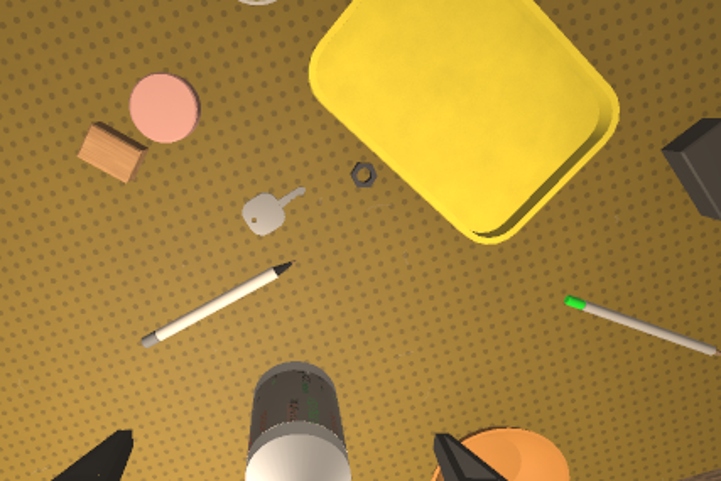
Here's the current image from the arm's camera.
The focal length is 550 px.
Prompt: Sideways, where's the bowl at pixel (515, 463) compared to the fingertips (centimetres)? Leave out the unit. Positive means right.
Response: 19.3

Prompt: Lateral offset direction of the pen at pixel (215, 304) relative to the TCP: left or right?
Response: left

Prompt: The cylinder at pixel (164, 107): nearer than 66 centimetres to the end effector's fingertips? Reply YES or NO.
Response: YES

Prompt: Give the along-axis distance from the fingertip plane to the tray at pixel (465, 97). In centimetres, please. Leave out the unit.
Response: 28.3

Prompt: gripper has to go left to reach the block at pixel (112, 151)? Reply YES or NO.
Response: YES

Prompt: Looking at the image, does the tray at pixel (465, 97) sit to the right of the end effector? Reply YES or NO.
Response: YES

